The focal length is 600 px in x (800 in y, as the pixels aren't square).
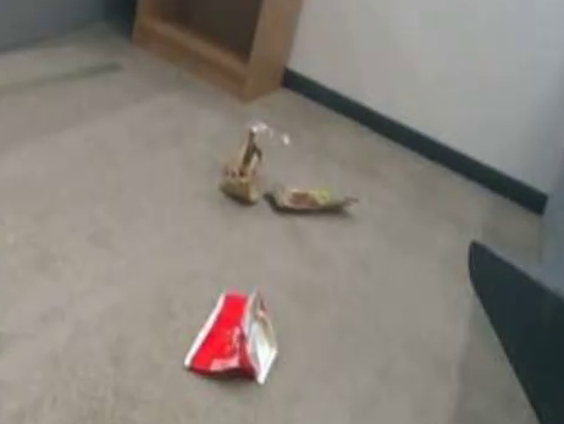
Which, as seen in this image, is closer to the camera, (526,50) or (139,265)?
(139,265)

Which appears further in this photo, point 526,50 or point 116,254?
point 526,50

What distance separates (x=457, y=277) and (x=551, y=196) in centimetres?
53.4

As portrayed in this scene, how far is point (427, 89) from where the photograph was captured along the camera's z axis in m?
1.876

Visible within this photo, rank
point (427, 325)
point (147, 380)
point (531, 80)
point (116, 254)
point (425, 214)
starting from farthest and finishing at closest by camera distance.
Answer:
1. point (531, 80)
2. point (425, 214)
3. point (427, 325)
4. point (116, 254)
5. point (147, 380)

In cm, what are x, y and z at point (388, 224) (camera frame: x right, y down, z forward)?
(22.7, 1.9, 138.2)

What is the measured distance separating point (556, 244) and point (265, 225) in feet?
1.776

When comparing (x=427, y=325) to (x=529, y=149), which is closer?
(x=427, y=325)

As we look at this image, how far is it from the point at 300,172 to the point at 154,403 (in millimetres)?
817

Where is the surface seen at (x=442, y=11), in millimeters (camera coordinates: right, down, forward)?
(450, -433, 1822)

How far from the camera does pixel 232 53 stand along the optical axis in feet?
5.838

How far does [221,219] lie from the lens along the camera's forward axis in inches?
43.56

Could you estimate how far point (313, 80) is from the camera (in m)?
1.985

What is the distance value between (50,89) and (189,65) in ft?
1.806

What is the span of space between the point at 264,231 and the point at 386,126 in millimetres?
909

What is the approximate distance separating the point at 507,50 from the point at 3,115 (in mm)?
1358

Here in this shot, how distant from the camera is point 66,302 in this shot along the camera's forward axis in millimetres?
751

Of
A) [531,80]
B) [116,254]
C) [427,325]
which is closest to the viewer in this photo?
[116,254]

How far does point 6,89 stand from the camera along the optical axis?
1210 mm

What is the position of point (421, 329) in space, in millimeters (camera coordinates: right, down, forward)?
(226, 146, 1054)

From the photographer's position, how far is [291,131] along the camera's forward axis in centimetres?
166.9

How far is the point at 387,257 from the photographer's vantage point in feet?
4.064

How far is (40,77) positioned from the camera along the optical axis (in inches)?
52.44
